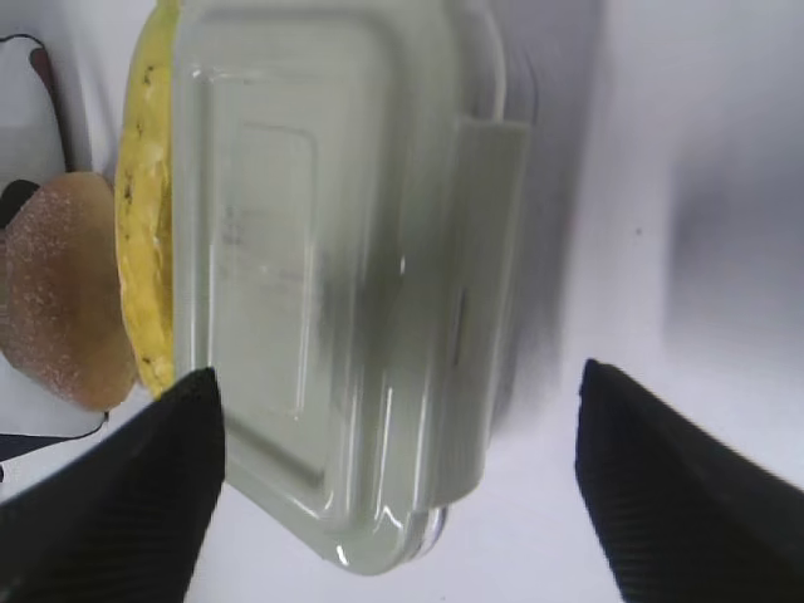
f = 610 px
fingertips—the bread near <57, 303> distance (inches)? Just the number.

8.6

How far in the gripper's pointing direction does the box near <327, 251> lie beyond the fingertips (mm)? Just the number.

30

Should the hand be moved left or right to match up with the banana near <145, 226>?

left

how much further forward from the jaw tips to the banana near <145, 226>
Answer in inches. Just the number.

5.1

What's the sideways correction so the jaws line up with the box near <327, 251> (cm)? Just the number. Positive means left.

1.6

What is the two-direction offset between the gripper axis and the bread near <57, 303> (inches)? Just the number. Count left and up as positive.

[5.9, -2.0]

